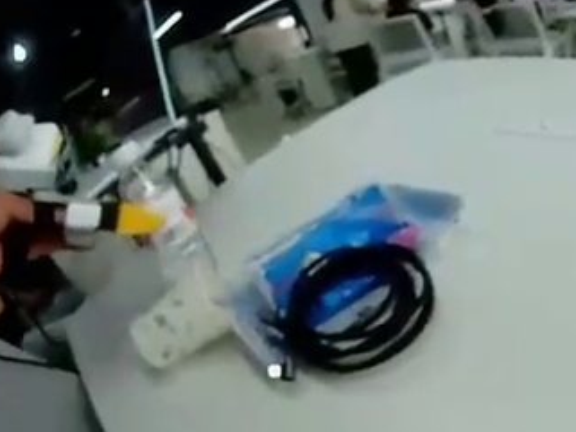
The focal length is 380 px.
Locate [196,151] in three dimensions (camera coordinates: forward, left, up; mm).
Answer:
(796, 195, 144)

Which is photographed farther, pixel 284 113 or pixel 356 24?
pixel 284 113

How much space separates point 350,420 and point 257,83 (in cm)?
493.9

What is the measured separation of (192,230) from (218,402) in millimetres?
169

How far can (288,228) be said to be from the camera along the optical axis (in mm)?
440

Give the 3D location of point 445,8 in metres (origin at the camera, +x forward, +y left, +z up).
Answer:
(2.970, -1.352, 2.055)

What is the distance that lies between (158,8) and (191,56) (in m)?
0.869

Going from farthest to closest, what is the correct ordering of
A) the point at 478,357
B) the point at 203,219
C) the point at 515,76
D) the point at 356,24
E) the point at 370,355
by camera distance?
the point at 356,24 → the point at 515,76 → the point at 203,219 → the point at 370,355 → the point at 478,357

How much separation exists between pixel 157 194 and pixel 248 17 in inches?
191.63

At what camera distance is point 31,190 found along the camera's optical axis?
0.288m

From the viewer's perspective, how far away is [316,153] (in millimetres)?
640

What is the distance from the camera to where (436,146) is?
48.3cm

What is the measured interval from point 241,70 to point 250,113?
2.029 feet

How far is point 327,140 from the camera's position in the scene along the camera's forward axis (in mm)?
685

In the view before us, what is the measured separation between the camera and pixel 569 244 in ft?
0.778

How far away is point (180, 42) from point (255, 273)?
5.040 m

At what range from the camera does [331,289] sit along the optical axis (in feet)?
0.930

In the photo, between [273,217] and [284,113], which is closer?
[273,217]

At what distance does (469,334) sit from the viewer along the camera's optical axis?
0.695ft

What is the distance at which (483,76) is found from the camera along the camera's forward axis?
75.7 cm

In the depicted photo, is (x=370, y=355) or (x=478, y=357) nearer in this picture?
(x=478, y=357)

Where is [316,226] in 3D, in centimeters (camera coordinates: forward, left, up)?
(36.1, -2.7, -1.0)

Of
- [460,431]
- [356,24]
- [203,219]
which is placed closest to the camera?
[460,431]
